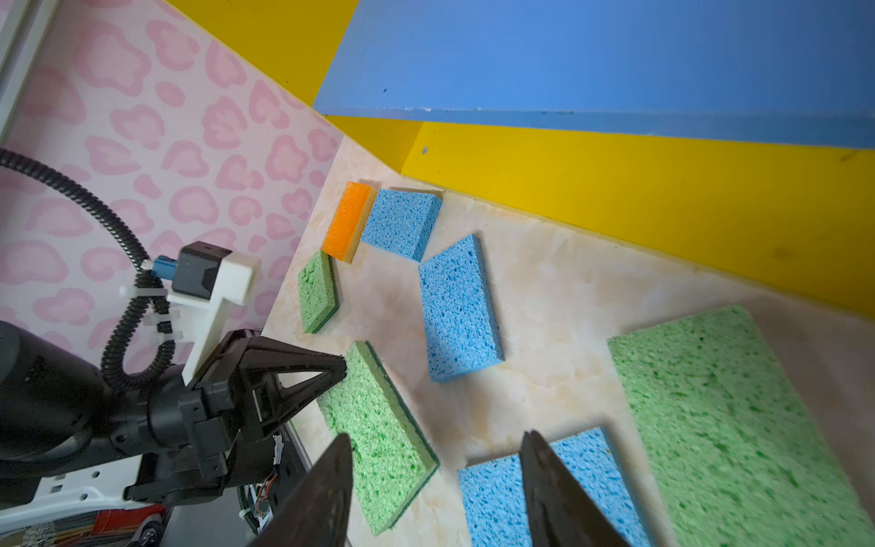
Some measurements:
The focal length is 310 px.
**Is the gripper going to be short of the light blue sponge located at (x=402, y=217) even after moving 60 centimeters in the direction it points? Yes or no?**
No.

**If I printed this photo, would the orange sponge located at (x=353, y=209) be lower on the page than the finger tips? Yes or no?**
No.

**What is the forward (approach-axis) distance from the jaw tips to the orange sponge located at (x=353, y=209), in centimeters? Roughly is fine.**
40 centimeters.

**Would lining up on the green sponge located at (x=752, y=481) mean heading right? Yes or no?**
Yes.

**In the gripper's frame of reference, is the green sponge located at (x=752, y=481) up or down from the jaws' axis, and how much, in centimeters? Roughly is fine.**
Down 6 centimeters.

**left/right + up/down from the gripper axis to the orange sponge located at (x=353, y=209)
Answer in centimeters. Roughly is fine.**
Left 12 centimeters / down 4 centimeters.

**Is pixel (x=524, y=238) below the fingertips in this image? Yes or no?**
No.

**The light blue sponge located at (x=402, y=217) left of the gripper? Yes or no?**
Yes.

